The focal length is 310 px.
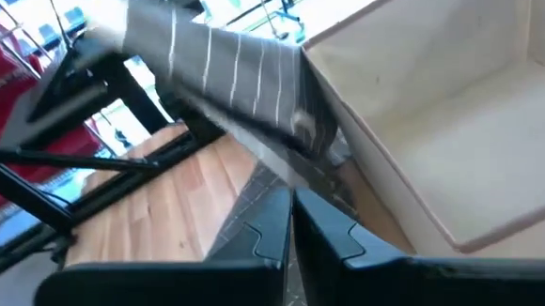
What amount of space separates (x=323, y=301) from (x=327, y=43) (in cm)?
34.8

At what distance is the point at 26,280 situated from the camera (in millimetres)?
592

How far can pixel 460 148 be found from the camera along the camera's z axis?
38.9 centimetres

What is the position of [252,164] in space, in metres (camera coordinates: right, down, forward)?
(-0.038, 0.022, 0.575)

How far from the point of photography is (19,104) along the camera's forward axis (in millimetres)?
1049

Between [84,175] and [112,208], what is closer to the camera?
[112,208]

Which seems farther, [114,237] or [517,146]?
[114,237]

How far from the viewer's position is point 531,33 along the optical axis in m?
0.400

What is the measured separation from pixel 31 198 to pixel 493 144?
77.9 centimetres

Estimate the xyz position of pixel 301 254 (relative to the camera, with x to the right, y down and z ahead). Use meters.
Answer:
(0.008, 0.030, 0.089)

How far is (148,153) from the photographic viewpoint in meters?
0.743

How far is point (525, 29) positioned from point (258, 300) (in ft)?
1.719

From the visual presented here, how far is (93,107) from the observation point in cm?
92.1

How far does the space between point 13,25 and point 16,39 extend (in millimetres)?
82

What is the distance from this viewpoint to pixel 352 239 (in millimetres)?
66

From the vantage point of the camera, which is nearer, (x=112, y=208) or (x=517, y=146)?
(x=517, y=146)

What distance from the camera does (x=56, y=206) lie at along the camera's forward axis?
2.041 feet
